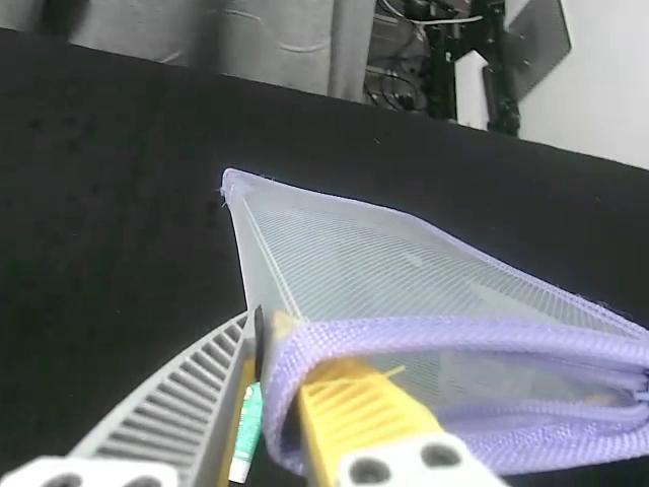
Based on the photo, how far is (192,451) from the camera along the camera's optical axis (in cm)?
8.0

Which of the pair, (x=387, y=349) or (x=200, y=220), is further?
(x=200, y=220)

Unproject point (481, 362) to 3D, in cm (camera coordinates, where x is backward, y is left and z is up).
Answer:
(-14.2, -5.1, -3.8)

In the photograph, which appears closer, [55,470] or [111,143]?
[55,470]

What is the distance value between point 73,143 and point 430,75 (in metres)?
1.222

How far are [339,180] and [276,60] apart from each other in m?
0.289

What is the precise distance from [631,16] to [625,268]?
893 millimetres

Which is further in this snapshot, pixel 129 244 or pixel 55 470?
pixel 129 244

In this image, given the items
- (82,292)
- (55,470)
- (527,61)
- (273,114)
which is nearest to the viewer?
(55,470)

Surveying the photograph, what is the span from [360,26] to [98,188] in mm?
427

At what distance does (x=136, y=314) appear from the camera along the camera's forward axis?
329mm

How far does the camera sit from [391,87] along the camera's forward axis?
1378 mm

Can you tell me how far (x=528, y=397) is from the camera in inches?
5.20

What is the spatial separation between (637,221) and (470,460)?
46.7 cm

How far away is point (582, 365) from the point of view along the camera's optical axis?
0.130 metres

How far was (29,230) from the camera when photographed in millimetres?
335

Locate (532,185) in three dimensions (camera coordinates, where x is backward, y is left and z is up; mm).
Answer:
(-432, -205, 49)

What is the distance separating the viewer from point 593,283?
1.334ft

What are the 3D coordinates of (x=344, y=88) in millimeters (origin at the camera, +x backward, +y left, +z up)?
(-681, -46, 219)

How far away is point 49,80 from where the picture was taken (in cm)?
38.0

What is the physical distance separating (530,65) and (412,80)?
0.333 metres

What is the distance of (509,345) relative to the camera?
11.1 cm

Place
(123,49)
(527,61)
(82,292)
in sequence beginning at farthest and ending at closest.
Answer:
1. (527,61)
2. (123,49)
3. (82,292)
